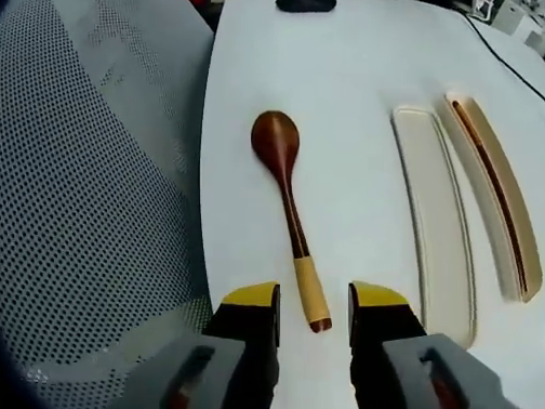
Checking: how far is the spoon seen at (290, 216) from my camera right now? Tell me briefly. Somewhere near 0.166 m.
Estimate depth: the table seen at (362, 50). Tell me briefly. That's 0.227 m.
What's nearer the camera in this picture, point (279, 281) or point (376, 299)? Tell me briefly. Looks like point (376, 299).
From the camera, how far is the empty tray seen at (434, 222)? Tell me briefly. 0.154 m or so.
